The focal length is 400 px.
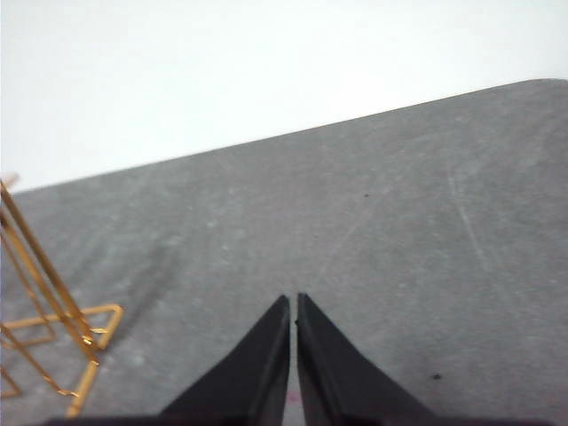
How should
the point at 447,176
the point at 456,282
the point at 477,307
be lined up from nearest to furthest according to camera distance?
the point at 477,307
the point at 456,282
the point at 447,176

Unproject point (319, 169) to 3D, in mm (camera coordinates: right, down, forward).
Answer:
(39, -59, 552)

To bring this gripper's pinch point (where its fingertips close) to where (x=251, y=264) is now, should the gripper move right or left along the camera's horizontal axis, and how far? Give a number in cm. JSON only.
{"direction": "left", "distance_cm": 3.9}

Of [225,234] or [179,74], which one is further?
[179,74]

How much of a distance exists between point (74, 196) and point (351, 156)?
0.456m

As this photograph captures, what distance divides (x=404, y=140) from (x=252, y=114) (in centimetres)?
26.9

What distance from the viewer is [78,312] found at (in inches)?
12.29

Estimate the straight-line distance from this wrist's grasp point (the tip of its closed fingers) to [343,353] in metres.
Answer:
0.038

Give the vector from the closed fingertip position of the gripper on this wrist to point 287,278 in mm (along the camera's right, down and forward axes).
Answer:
(-5, 30, 233)

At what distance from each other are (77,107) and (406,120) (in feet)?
1.810

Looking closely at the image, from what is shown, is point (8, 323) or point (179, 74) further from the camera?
point (179, 74)

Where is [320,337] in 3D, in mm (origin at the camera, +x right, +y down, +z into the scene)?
(7, 29, 93)

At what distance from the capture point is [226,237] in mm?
444

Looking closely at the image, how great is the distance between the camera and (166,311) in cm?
35.2

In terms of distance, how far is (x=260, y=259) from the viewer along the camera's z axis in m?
0.390

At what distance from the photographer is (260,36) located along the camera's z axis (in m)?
0.644

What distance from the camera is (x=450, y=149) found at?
0.515 metres

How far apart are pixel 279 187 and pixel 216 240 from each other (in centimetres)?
12.7

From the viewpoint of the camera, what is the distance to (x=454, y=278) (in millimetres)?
313

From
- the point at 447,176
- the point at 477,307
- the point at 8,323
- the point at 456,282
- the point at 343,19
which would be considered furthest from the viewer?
the point at 343,19

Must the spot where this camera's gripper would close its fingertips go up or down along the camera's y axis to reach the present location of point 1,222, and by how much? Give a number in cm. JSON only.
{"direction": "up", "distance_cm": 2.3}

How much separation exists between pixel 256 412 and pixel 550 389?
221 mm

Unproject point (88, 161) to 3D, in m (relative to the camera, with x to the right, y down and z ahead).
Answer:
(-0.366, -0.090, 0.727)

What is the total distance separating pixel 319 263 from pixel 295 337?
90 mm

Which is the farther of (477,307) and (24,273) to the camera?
(24,273)

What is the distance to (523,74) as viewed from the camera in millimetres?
676

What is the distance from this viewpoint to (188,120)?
698mm
